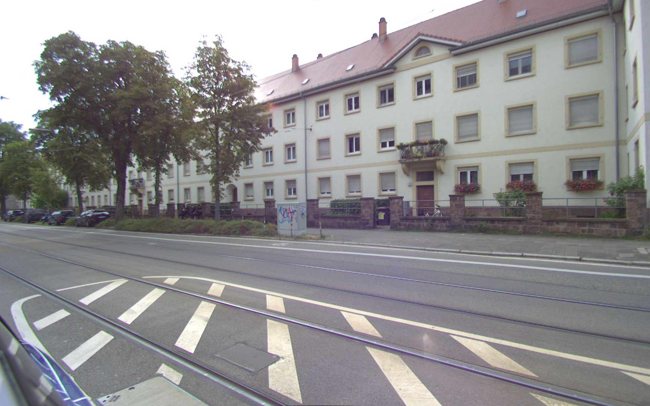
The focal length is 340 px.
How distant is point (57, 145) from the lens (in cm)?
2915

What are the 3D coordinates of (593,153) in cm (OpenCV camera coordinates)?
(1328, -229, 1642)

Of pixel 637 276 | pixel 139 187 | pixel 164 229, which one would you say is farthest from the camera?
pixel 139 187

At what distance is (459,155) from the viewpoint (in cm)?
2022

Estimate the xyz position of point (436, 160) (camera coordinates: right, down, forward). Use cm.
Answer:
(725, -253, 2104)

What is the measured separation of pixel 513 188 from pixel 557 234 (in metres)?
6.53

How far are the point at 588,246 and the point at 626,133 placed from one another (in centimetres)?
964

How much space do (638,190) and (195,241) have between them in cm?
1625

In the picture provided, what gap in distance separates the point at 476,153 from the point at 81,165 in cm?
3262

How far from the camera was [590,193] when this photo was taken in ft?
54.2

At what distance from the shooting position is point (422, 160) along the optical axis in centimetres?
2134

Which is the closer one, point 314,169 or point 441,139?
point 441,139

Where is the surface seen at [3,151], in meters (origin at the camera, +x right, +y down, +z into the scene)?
(-40.26, -6.19, 42.95)

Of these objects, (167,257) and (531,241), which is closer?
(167,257)

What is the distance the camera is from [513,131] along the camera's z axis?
18.6 m

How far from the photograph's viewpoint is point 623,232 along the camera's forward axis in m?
11.3

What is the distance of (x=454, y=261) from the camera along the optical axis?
810 cm

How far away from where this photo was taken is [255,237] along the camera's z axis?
51.6 ft

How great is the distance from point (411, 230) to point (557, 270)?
28.7 ft

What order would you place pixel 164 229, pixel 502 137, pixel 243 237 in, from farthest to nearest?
pixel 164 229, pixel 502 137, pixel 243 237

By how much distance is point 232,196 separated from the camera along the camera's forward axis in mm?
34577

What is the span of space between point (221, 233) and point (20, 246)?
8.11 meters

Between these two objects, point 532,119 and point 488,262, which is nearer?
point 488,262
